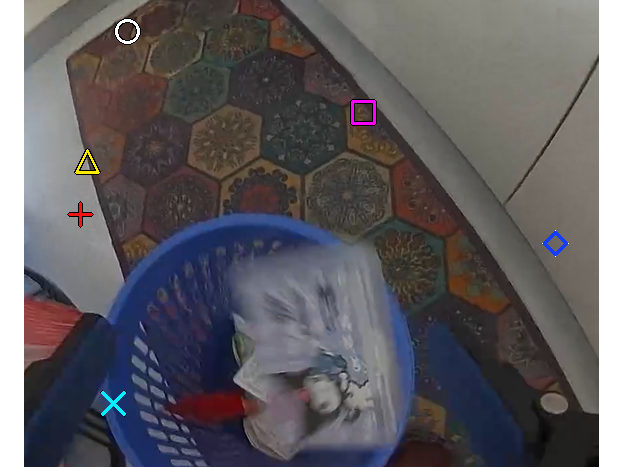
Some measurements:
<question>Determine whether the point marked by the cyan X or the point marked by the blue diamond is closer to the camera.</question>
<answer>the point marked by the cyan X</answer>
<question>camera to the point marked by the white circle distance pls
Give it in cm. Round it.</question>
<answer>77 cm</answer>
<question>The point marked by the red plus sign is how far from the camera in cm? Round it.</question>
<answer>64 cm</answer>
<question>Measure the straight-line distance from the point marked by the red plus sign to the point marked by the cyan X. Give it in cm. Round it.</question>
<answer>47 cm</answer>
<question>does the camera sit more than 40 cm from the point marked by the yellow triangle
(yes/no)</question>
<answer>yes</answer>
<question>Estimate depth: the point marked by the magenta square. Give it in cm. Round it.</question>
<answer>60 cm</answer>
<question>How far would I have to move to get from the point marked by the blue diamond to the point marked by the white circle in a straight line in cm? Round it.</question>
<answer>90 cm</answer>
